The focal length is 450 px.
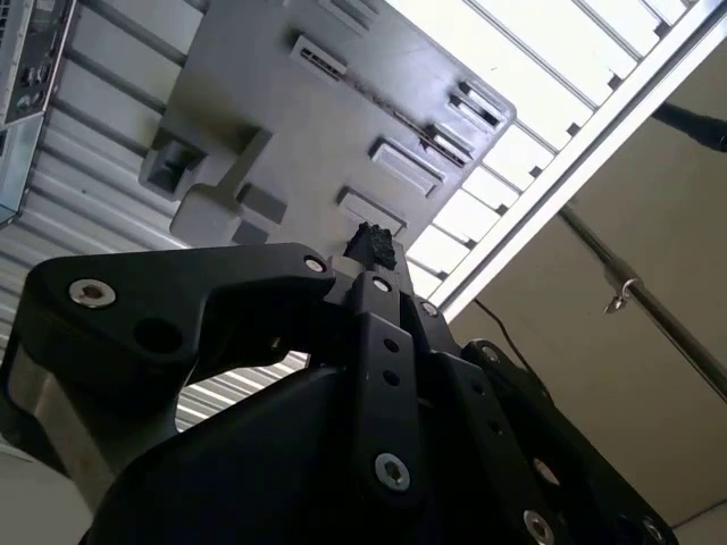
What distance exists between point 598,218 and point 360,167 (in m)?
1.136

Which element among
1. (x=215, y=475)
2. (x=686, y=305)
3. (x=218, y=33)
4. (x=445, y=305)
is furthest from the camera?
(x=686, y=305)

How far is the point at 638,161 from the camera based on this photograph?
1.166 metres

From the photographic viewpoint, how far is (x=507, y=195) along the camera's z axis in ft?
1.206

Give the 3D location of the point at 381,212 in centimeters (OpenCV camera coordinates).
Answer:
(1.5, -4.7, 35.9)

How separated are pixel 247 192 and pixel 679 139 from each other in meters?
1.229

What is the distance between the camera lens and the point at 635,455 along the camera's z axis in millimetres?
1897

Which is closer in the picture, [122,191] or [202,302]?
[202,302]

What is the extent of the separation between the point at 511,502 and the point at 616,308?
1.762ft

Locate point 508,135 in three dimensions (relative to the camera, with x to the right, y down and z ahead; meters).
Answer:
(0.111, -0.104, 0.341)

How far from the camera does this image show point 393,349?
94 mm

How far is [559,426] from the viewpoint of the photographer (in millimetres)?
97

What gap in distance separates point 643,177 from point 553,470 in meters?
1.344

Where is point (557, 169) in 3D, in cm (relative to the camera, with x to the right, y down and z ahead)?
(15.6, -8.1, 35.7)

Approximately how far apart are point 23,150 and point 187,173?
138 mm

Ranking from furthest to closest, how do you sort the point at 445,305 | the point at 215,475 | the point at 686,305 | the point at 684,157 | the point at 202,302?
1. the point at 686,305
2. the point at 684,157
3. the point at 445,305
4. the point at 202,302
5. the point at 215,475

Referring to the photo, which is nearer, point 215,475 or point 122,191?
point 215,475

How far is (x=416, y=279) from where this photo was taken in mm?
413

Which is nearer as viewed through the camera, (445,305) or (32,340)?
(32,340)

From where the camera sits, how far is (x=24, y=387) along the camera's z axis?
7.1cm

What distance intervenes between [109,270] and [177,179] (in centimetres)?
28.1

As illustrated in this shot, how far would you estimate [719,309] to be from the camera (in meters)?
1.463

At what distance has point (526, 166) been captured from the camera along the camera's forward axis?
1.163 feet
